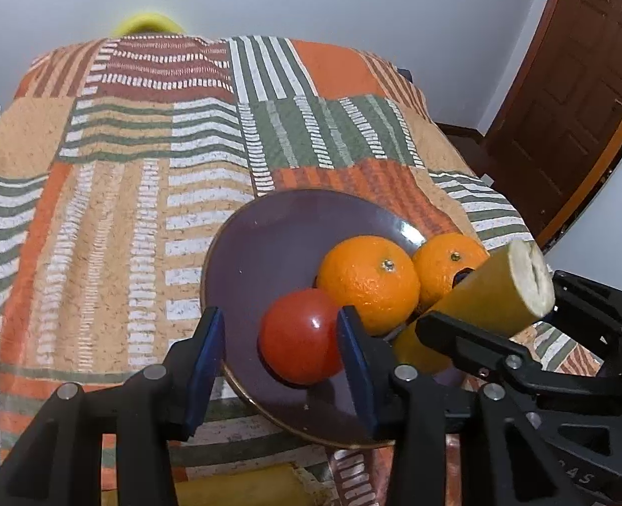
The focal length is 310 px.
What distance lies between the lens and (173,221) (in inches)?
8.25

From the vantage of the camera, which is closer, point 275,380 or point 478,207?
point 275,380

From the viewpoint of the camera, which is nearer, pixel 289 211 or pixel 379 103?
pixel 289 211

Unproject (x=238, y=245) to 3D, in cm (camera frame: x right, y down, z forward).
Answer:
(-4.6, -0.5, 19.2)

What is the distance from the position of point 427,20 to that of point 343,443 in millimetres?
1656

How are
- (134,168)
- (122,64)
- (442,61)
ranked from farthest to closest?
(442,61) > (122,64) > (134,168)

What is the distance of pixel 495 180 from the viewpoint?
164.2cm

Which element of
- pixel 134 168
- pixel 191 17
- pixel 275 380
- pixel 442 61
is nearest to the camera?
pixel 275 380

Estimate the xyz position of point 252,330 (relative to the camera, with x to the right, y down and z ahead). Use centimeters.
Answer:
(-3.2, 4.3, 16.6)

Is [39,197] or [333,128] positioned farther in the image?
[333,128]

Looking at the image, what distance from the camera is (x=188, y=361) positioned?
0.082m

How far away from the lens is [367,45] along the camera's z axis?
3.800 ft

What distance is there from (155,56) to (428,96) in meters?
1.639

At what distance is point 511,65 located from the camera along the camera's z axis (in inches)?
55.96

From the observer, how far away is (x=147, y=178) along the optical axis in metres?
0.226

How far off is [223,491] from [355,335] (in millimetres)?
93

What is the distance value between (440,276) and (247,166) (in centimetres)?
19.4

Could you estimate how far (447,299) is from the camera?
140mm

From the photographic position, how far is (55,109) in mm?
220

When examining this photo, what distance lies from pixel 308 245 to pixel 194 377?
0.495 ft

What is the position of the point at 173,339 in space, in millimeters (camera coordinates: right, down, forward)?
(-76, 50, 155)

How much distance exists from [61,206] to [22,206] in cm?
4.4

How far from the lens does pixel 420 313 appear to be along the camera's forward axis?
19.7 centimetres
